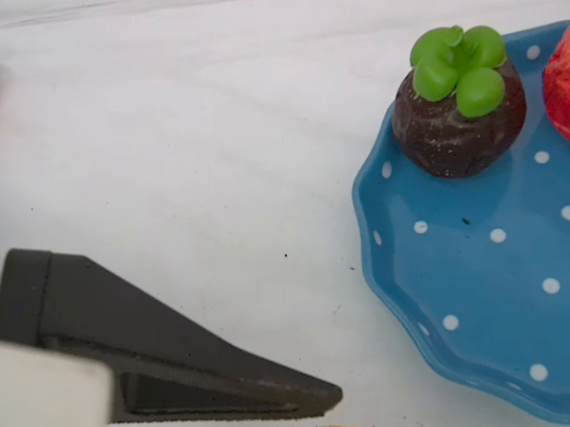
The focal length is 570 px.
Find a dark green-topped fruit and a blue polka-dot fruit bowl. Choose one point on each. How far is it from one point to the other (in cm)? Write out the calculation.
Dark green-topped fruit: at (460, 99), depth ≈ 25.2 cm
Blue polka-dot fruit bowl: at (539, 286), depth ≈ 26.7 cm
Difference in the image plane ≈ 8.8 cm
Depth difference = 26.7 - 25.2 = 1.5 cm
Total distance = sqrt(difference in the image plane^2 + depth difference^2) = sqrt(8.8^2 + 1.5^2) = 8.9 cm
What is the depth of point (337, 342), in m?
0.292
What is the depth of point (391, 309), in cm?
26.6
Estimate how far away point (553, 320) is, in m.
0.260
